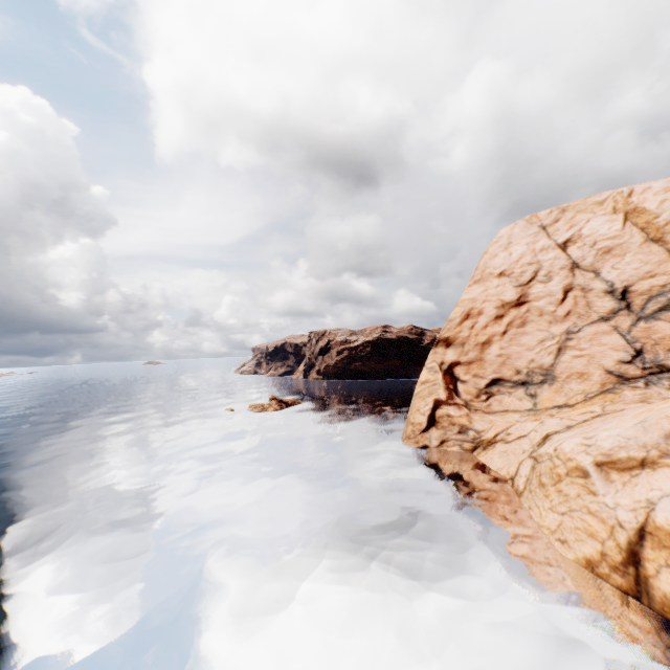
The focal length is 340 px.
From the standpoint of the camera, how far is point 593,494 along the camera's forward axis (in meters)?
16.3

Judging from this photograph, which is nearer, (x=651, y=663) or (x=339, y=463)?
(x=651, y=663)

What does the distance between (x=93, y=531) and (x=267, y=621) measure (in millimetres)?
13937

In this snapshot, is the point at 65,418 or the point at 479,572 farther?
the point at 65,418

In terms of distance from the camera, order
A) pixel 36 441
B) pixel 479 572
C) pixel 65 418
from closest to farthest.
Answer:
1. pixel 479 572
2. pixel 36 441
3. pixel 65 418

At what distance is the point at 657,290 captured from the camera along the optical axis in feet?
104

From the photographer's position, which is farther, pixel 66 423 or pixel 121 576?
pixel 66 423

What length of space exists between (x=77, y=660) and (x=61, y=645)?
1266 millimetres

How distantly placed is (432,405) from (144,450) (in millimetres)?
31494

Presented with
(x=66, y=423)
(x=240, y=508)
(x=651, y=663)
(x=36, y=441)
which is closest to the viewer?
(x=651, y=663)

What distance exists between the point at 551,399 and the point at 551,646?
90.4 feet

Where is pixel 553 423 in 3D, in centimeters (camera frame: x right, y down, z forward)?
(1732, 702, 2658)

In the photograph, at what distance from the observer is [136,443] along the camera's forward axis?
39500 millimetres

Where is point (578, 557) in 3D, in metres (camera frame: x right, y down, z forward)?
(11.38, 10.40, 15.66)

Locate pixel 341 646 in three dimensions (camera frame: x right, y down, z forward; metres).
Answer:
(0.24, 11.05, 11.88)

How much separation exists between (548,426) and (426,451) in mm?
10697

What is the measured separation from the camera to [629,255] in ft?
112

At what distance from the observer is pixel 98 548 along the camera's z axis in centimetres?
1852

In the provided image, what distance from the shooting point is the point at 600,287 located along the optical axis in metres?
35.7

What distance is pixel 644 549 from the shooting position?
44.7ft

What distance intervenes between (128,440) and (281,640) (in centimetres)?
3715

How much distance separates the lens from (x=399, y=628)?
41.0ft

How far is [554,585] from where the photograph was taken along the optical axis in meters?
14.3
